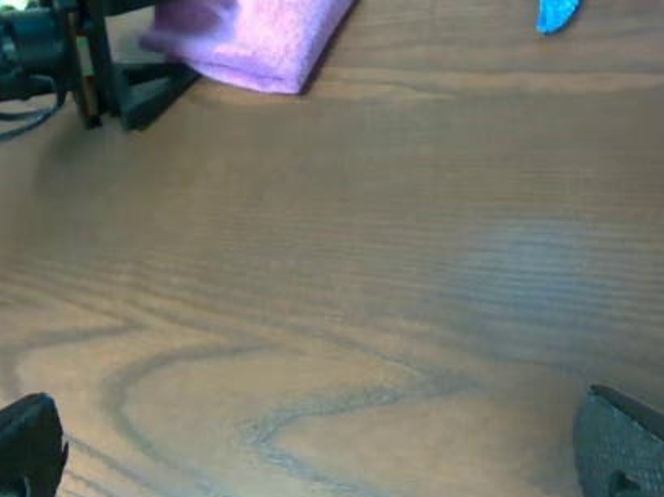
The point at column 384, row 189 — depth?
[A] 80 mm
[B] 160 mm
[C] 319 mm
[D] 638 mm
-> C
The point at column 447, row 121 — depth?
[A] 38 mm
[B] 331 mm
[C] 78 mm
[D] 161 mm
-> B
The point at column 511, row 33 — depth?
[A] 353 mm
[B] 771 mm
[C] 161 mm
[D] 74 mm
-> A
The point at column 615, row 26 — depth?
[A] 331 mm
[B] 171 mm
[C] 88 mm
[D] 640 mm
-> A
The point at column 31, row 77 — depth?
[A] 643 mm
[B] 335 mm
[C] 2375 mm
[D] 1236 mm
-> B
The point at column 177, row 41 — depth?
[A] 402 mm
[B] 599 mm
-> A
